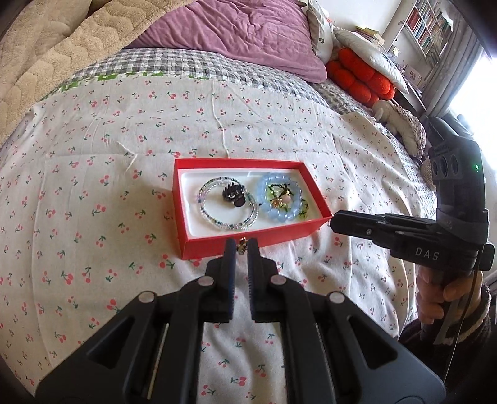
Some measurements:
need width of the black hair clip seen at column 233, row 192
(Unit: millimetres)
25 millimetres.

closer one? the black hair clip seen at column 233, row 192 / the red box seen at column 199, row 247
The red box.

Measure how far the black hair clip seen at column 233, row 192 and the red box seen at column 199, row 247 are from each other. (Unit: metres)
0.067 metres.

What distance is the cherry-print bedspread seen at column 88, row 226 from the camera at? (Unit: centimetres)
16.2 centimetres.

